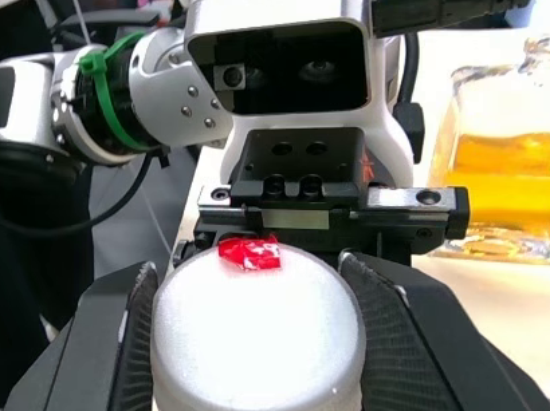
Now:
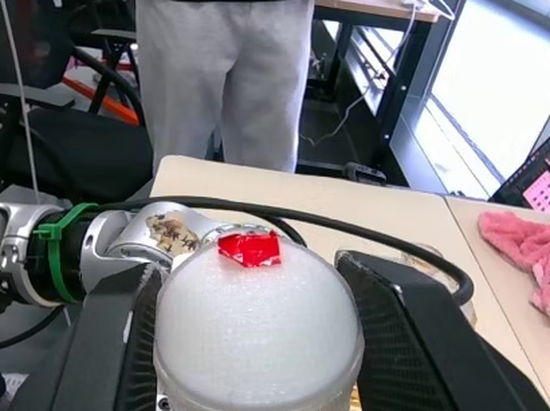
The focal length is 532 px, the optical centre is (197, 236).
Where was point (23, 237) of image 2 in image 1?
[70, 81]
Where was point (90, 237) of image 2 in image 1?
[136, 58]
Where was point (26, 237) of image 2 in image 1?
[73, 80]
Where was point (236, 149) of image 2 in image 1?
hidden
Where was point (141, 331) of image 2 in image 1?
on the gripper
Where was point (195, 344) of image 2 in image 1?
moved
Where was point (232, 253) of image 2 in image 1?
moved
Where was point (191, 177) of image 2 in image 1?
hidden
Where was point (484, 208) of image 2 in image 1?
out of view
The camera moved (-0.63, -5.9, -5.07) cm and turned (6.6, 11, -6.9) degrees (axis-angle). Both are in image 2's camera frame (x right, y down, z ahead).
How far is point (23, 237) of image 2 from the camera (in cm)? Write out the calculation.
Same point in image 1: (70, 81)
Lens distortion: small
With the camera's turn undone = (70, 81) rotated by (-6.6, -11, 6.9) degrees = (-22, 117)
Parallax in y = 117 - 237 = -120 px
Pixels from centre = 117 - 236 = -119 px
Depth = (focal length * move down - pixels from centre * move ahead) / parallax = (532 * (-5.9) - (-119) * (-5.07)) / (-120) = (-3138.8 - 603.33) / (-120) = -3742.13 / (-120) = 31.2 cm
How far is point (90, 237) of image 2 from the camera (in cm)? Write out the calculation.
Same point in image 1: (136, 58)
Lens distortion: small
With the camera's turn undone = (136, 58) rotated by (-6.6, -11, 6.9) degrees = (52, 107)
Parallax in y = 107 - 237 = -130 px
Pixels from centre = 107 - 236 = -129 px
Depth = (focal length * move down - pixels from centre * move ahead) / parallax = (532 * (-5.9) - (-129) * (-5.07)) / (-130) = (-3138.8 - 654.03) / (-130) = -3792.83 / (-130) = 29.2 cm
